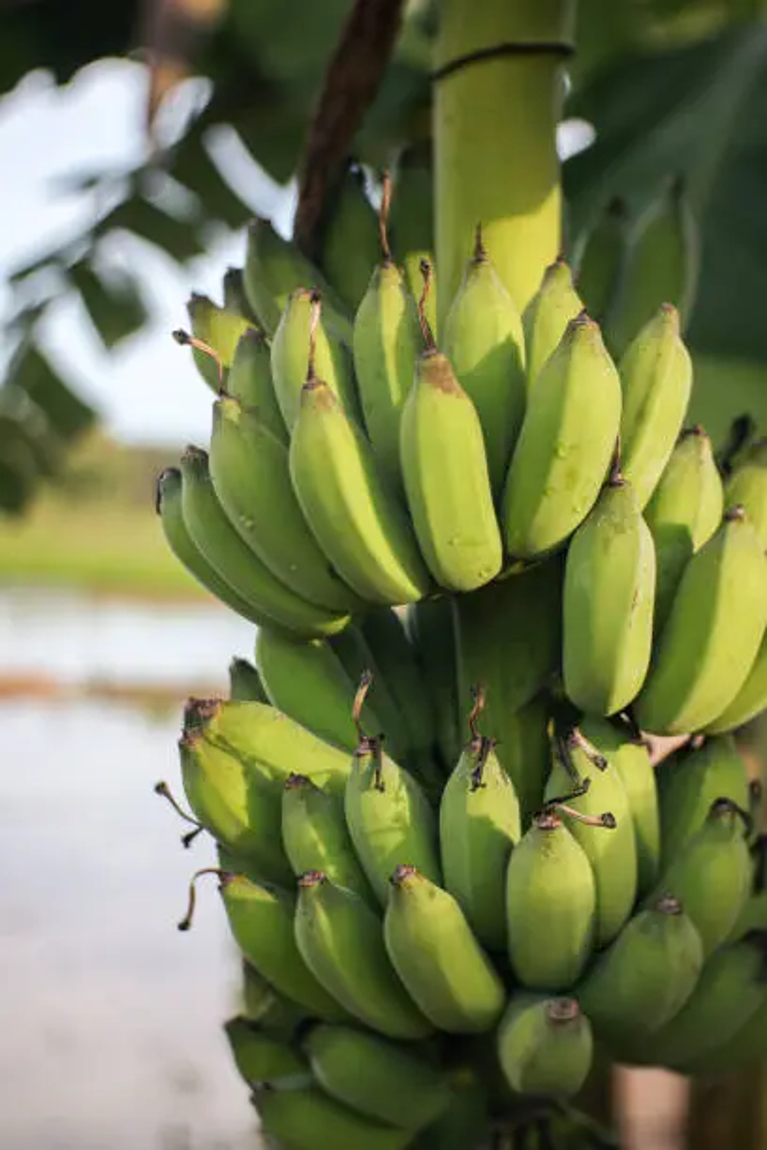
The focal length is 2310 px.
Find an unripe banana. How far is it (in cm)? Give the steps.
Location: (446, 474)
Endpoints: (427, 279), (465, 590)
Span in the image = sqrt((465 - 427)^2 + (590 - 279)^2) = 313 px
Real span ≈ 11.7 cm
Distance from the camera = focal length * real span / span in the image = 2310 * 11.7 / 313 = 86.3 cm
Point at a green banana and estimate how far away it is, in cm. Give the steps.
Location: (384, 356)
Endpoints: (384, 179), (388, 483)
Span in the image = sqrt((388 - 384)^2 + (483 - 179)^2) = 304 px
Real span ≈ 11.8 cm
Distance from the camera = focal length * real span / span in the image = 2310 * 11.8 / 304 = 89.7 cm
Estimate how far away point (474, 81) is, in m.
0.941
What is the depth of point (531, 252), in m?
0.948
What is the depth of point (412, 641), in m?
1.008
